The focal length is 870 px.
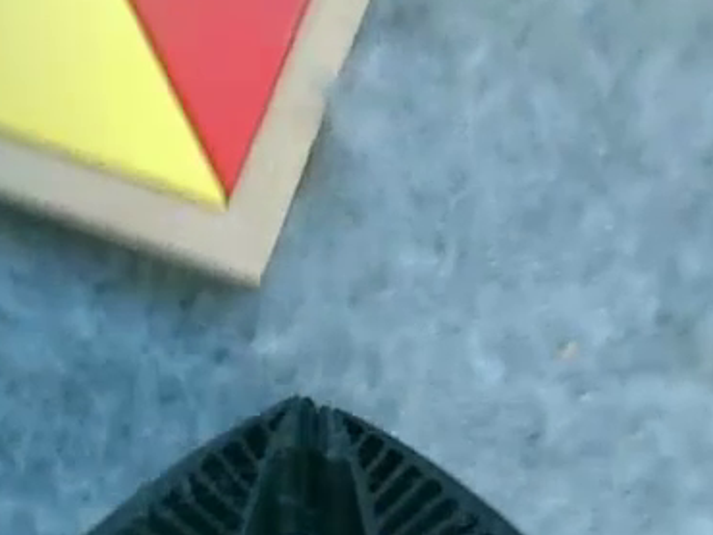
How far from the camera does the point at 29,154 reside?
5.81 inches

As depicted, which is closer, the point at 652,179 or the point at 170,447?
the point at 170,447

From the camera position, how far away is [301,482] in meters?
0.12

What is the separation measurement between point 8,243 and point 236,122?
0.04m

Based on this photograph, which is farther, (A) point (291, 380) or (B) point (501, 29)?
(B) point (501, 29)

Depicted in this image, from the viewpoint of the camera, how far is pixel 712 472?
0.522 ft

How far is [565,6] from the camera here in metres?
0.18

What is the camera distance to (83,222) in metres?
0.15

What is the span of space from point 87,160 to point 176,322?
3.1 centimetres

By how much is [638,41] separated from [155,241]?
0.345 ft

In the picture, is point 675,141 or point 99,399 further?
point 675,141

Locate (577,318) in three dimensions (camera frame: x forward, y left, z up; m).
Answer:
(0.162, -0.041, -0.010)

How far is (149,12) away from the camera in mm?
154

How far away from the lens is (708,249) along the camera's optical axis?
6.63 inches

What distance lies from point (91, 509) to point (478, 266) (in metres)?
0.08

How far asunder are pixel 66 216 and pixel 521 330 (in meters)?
0.08

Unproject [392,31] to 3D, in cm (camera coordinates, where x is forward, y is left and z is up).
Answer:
(17.1, -0.7, 4.6)

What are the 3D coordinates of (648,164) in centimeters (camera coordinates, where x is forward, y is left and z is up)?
(17.1, -5.8, 2.0)

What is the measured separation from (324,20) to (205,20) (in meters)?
0.02

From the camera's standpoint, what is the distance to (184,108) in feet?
0.50

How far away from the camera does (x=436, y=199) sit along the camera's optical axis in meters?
0.16
